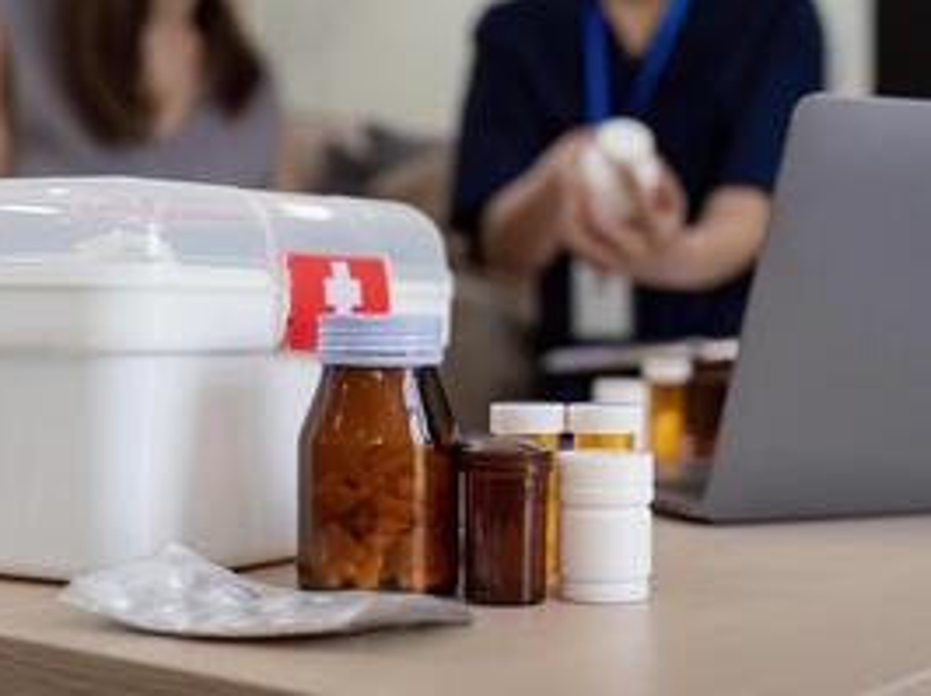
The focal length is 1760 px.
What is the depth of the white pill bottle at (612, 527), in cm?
62.6
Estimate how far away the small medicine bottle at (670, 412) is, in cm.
111.0
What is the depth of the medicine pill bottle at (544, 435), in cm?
67.6
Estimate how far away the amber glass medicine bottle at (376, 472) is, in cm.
61.8
